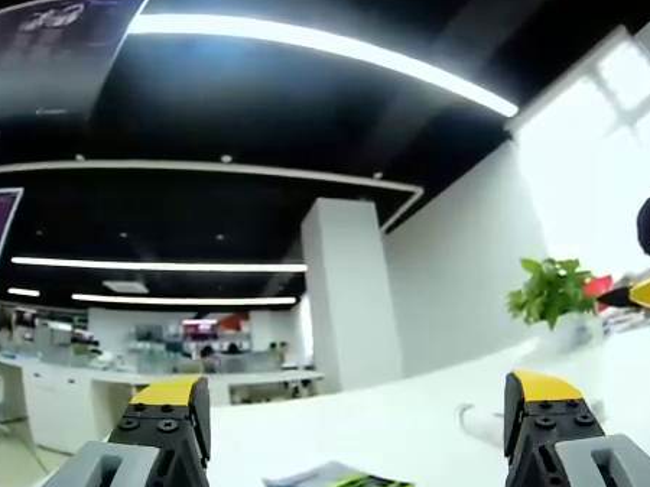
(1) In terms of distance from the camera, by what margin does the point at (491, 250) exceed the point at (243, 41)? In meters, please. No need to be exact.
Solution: around 1.0 m
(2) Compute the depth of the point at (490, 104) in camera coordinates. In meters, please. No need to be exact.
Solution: around 2.1 m
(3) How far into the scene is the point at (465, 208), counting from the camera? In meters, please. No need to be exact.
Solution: around 3.1 m
